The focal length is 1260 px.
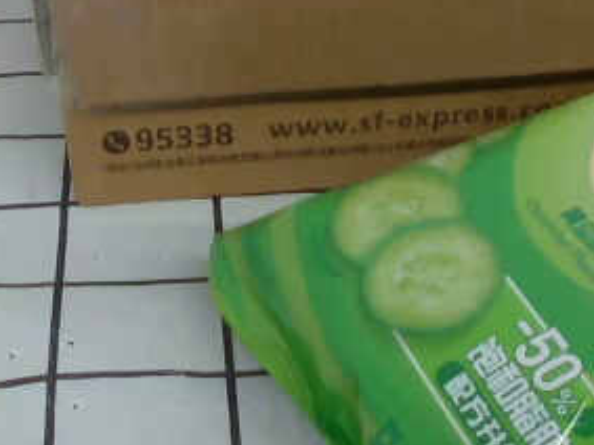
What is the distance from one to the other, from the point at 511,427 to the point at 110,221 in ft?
0.597

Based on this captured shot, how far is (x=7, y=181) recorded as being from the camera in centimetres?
42.5

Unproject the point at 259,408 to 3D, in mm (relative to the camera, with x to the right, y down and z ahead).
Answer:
(-10, 51, 344)

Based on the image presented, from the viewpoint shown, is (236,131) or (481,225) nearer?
(481,225)

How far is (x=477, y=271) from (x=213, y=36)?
0.124m

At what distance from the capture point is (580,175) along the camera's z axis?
0.304m

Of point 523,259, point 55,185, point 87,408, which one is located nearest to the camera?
point 523,259

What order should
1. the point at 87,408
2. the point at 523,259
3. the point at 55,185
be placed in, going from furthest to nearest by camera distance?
the point at 55,185 → the point at 87,408 → the point at 523,259

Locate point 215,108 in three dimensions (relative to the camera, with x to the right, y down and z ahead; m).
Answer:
(-0.025, -0.035, 0.392)

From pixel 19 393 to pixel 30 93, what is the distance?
0.158 metres

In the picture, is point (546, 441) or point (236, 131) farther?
point (236, 131)

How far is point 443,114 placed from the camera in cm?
40.6

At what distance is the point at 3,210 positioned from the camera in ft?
1.354

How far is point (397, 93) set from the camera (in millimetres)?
398

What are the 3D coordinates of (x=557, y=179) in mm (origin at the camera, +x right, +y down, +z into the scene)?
(60, -10, 304)

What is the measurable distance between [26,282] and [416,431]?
155 millimetres

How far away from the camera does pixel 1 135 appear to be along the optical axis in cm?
44.8

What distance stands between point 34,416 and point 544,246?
0.144 m

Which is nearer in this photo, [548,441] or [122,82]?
[548,441]

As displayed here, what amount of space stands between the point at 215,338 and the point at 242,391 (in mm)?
23

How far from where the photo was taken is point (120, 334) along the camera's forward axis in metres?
0.366

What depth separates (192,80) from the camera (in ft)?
1.259

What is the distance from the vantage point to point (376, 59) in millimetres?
388
